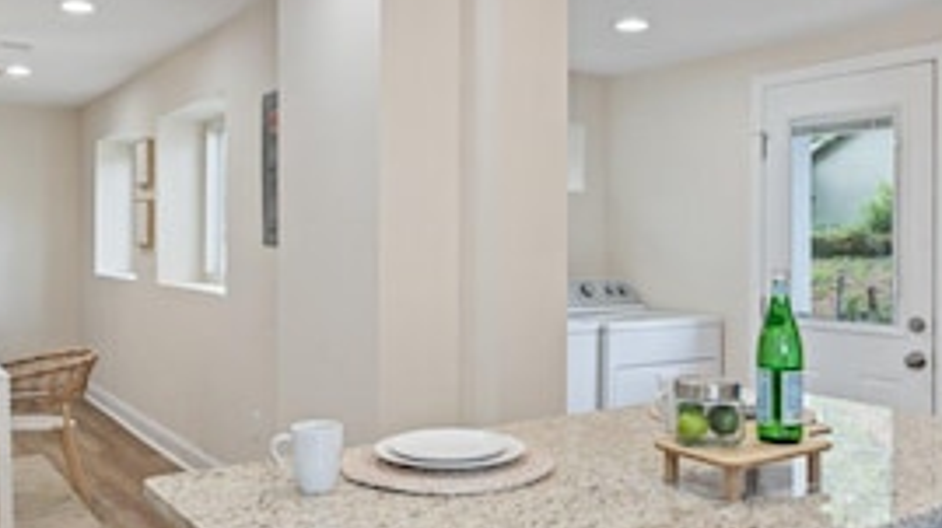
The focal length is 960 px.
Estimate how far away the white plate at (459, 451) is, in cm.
176.2
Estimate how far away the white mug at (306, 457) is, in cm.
157.0
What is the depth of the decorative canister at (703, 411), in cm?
166.5
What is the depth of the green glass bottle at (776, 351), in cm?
168.2
